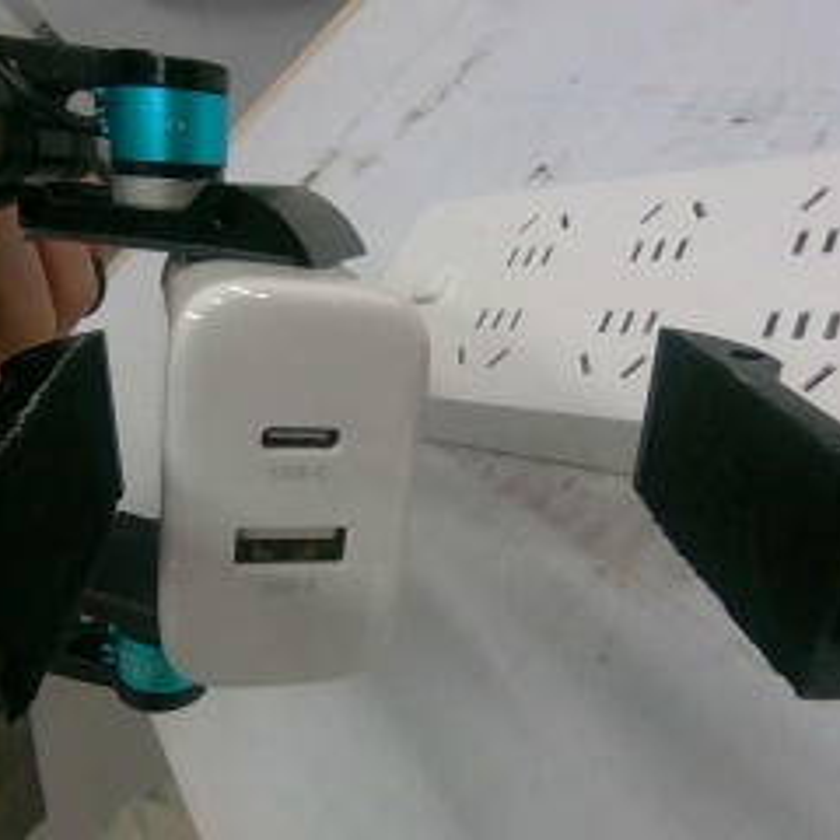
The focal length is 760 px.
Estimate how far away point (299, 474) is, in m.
0.073
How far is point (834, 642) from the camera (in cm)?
7.9
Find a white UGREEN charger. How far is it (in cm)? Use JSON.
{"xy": [295, 393], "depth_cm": 7.1}
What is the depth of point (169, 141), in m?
0.083
